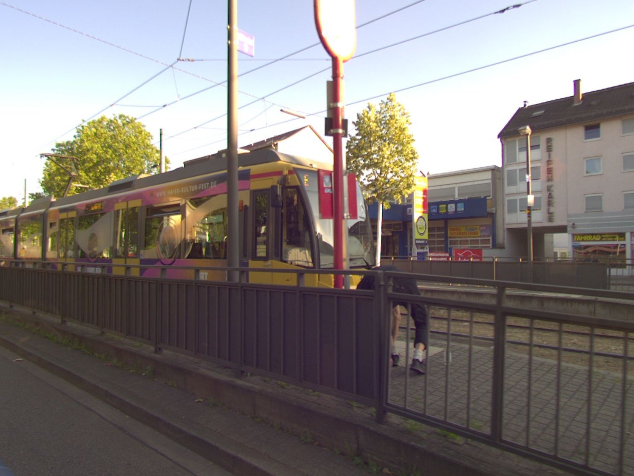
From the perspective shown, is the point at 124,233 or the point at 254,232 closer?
the point at 254,232

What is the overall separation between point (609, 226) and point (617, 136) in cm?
656

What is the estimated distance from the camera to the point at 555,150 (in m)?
34.7

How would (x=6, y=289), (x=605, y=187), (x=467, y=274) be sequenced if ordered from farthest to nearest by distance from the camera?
(x=605, y=187) → (x=6, y=289) → (x=467, y=274)

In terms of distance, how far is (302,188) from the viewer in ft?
24.5

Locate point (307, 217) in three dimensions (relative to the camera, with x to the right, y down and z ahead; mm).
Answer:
(-169, -345, 7237)

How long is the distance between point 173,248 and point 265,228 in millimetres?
2866

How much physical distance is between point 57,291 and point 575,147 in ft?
123

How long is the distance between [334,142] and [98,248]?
419 inches

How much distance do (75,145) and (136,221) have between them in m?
44.5

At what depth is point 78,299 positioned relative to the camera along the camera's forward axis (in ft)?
19.7

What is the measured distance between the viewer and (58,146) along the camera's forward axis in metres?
47.0

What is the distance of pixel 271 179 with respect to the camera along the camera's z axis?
757cm

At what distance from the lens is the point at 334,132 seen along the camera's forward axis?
350cm

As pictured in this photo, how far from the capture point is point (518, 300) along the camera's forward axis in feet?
33.4

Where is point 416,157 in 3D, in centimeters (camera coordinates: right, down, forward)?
(339, -266, 1453)

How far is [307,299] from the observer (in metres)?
7.18

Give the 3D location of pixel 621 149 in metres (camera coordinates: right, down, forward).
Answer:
(22.64, -6.41, 31.71)

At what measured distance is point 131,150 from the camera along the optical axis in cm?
4655

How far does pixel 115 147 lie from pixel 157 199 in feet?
131

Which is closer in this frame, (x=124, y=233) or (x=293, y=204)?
(x=293, y=204)

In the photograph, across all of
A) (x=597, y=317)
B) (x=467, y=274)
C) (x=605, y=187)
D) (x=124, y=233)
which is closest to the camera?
(x=467, y=274)
